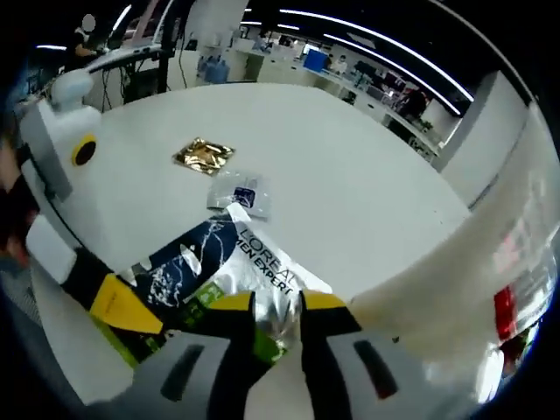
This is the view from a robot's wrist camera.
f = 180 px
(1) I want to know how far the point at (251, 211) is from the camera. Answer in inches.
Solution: about 7.0 inches
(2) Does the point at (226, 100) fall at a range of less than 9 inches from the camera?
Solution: no
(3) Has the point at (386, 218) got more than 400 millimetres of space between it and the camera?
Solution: no
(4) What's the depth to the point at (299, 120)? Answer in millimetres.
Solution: about 376 millimetres
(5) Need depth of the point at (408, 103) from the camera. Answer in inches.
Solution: about 92.0 inches
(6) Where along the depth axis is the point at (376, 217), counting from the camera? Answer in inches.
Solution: about 9.1 inches
